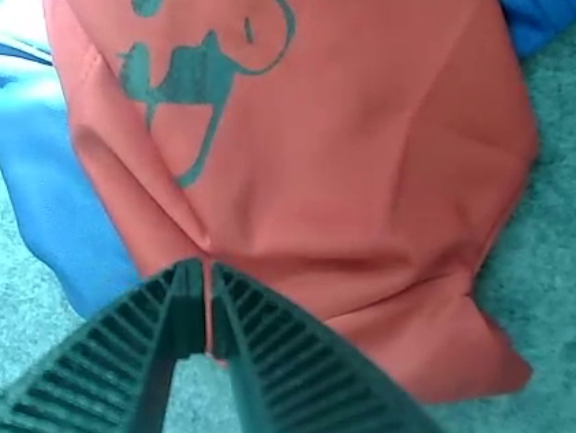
(1) Could you check if the spot at (471, 71) is closer to the camera than 40 cm? Answer yes or no.
Solution: Yes
(2) Could you check if the blue garment seen at (64, 200) is closer to the camera than 30 cm? Answer yes or no.
Solution: Yes
(3) Could you check if the spot at (426, 187) is closer to the camera than 42 cm? Answer yes or no.
Solution: Yes
(4) Could you check if the spot at (558, 280) is closer to the camera than 46 cm? Answer yes or no.
Solution: Yes
(5) Could you check if the spot at (136, 388) is closer to the camera than 5.6 cm? Answer yes or no.
Solution: No
